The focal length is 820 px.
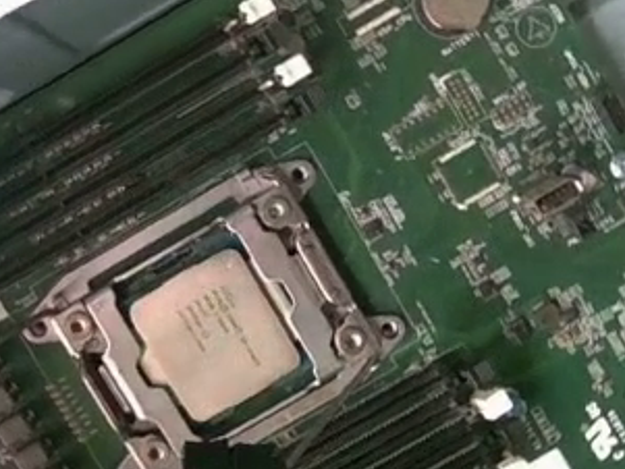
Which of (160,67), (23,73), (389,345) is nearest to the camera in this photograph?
(23,73)

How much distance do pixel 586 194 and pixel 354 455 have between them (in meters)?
0.110

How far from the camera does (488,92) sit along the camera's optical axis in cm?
26.4

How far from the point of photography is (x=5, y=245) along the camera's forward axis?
249mm

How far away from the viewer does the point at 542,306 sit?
10.82 inches

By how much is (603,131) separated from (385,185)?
0.231 ft

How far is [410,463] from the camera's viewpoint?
0.272 meters

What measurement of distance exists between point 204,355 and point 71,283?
0.047m

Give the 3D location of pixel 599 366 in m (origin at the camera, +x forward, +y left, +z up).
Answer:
(0.282, -0.090, -0.041)

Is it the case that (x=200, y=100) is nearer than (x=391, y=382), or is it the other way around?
(x=200, y=100)

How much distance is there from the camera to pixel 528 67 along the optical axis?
0.265 metres

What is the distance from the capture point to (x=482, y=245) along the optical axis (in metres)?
0.271

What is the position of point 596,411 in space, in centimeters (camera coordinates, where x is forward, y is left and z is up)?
(28.4, -8.9, -5.6)

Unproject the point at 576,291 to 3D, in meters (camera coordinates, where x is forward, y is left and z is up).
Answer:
(0.277, -0.082, -0.017)

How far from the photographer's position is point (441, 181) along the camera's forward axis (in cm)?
26.6

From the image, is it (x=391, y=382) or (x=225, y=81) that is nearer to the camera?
(x=225, y=81)

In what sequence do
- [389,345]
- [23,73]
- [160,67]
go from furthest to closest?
1. [389,345]
2. [160,67]
3. [23,73]

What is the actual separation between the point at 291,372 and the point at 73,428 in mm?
72

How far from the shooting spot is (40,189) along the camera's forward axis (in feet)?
0.810

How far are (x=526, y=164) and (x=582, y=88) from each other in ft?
0.097

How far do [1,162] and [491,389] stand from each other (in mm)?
166

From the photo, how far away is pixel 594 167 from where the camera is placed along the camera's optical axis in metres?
0.272
